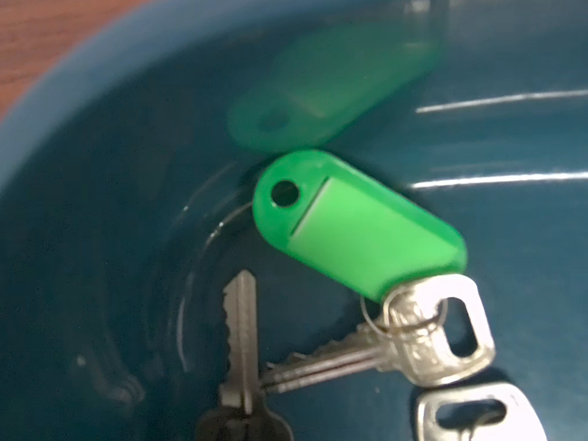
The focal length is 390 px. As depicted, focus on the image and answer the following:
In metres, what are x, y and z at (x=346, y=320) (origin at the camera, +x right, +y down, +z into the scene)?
(0.011, 0.022, 0.098)

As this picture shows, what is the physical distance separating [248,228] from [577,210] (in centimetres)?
6.9

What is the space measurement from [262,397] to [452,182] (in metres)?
0.064

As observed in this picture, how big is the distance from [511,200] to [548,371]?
0.036 metres

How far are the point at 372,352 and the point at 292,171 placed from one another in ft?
0.142

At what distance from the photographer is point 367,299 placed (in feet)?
0.318

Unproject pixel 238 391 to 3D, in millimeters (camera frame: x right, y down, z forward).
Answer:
(-14, 38, 95)

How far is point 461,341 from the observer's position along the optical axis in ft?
0.312

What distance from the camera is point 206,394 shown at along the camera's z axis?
0.097m

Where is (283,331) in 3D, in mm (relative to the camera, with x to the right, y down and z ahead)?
(-3, 25, 99)

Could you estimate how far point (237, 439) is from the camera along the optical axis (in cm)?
8.5

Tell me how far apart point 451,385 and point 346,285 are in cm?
3.1

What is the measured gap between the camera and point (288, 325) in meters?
0.099

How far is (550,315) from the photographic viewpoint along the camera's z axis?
0.095 m

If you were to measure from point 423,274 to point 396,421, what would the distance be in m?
0.035

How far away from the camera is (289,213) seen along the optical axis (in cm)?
8.7

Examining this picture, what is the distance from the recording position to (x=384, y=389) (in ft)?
0.326

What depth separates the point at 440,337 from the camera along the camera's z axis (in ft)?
0.308
